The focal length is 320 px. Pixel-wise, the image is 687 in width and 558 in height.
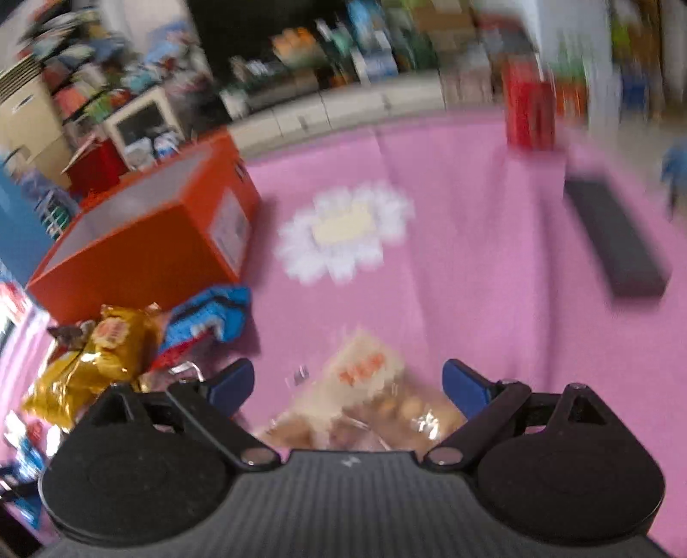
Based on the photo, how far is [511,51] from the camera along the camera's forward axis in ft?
3.513

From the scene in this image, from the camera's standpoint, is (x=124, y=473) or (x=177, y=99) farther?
(x=177, y=99)

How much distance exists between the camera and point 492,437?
6.2 centimetres

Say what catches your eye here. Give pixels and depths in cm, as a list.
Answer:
- shiny gold foil bag [98,361]: 18.8 cm

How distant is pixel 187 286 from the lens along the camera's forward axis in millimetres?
251

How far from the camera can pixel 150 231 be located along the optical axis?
207mm

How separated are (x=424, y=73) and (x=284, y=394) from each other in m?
1.487

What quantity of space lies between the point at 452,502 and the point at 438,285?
189mm

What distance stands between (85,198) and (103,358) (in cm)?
196.4

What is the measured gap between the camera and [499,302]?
199mm

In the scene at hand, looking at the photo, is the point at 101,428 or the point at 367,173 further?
the point at 367,173

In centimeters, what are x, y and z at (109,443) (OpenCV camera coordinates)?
(-5.1, 3.3, 4.6)

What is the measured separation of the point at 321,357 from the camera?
0.205 meters

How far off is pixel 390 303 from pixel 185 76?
72.09 inches

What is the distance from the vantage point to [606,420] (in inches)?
2.35

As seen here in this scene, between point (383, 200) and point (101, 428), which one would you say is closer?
point (101, 428)

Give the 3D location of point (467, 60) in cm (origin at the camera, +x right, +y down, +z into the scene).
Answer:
(53.3, -105.3, 115.7)

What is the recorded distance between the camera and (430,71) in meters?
1.189
